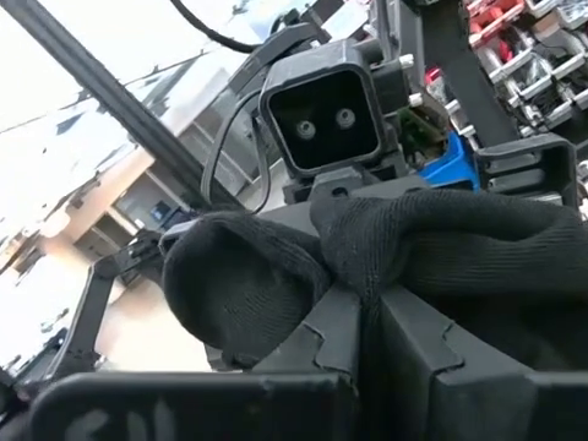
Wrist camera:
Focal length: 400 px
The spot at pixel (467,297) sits 9.9 centimetres from the camera.
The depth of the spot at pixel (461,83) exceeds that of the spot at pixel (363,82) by 29.4 centimetres.
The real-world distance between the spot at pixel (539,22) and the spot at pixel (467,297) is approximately 228.6 centimetres.
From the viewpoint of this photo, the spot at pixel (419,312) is 7.8 centimetres away.
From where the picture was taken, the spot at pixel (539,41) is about 185.2 centimetres away.
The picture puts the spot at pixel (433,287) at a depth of 9.8 centimetres.
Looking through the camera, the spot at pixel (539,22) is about 181.8 centimetres away.
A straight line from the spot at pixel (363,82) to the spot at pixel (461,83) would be 35.6 centimetres long.
